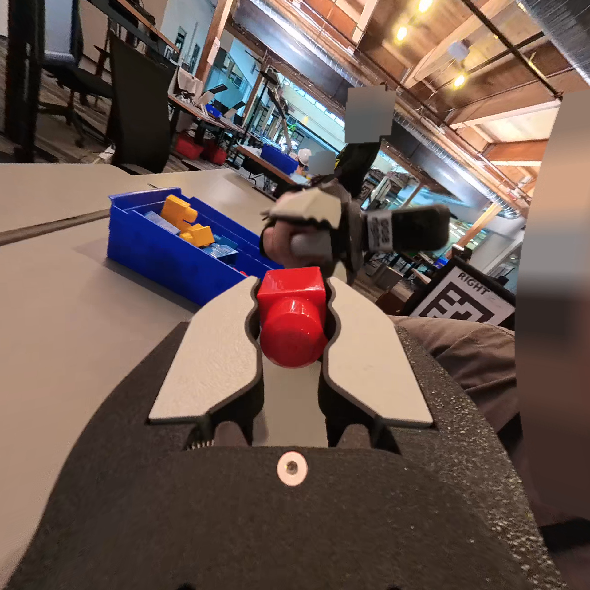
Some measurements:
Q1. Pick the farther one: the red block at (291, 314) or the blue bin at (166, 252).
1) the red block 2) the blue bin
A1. 2

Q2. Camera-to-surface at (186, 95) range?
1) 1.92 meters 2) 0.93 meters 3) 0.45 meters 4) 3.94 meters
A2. 4

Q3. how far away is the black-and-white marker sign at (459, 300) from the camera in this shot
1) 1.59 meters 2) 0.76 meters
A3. 2

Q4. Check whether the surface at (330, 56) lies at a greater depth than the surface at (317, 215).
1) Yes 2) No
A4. 1

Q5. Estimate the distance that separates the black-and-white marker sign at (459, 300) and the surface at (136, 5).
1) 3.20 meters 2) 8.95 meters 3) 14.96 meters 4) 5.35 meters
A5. 1

